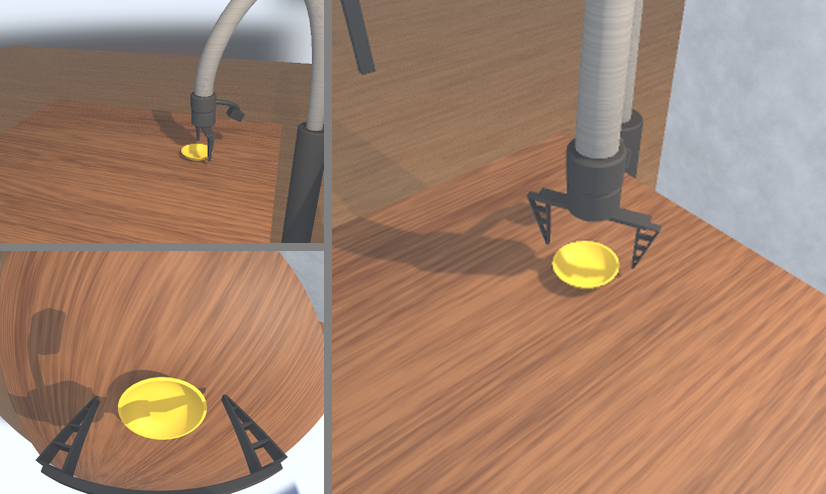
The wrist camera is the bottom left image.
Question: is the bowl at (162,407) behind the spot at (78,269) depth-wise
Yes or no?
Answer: yes

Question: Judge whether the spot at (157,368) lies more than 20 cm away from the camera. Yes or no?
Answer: no

